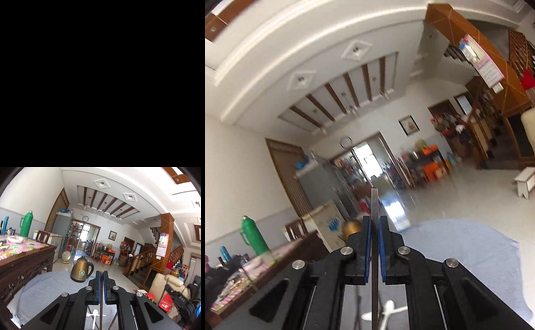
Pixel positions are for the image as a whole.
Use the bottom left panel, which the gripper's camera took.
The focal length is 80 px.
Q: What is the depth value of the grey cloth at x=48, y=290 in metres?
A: Roughly 0.39 metres
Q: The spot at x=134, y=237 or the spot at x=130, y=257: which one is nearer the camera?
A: The spot at x=130, y=257
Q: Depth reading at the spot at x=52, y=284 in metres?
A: Roughly 0.47 metres
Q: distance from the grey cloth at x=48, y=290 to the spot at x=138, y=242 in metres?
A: Roughly 6.28 metres
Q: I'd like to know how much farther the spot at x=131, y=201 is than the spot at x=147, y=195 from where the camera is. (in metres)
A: Roughly 0.68 metres
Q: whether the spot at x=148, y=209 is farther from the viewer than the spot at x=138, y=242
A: No
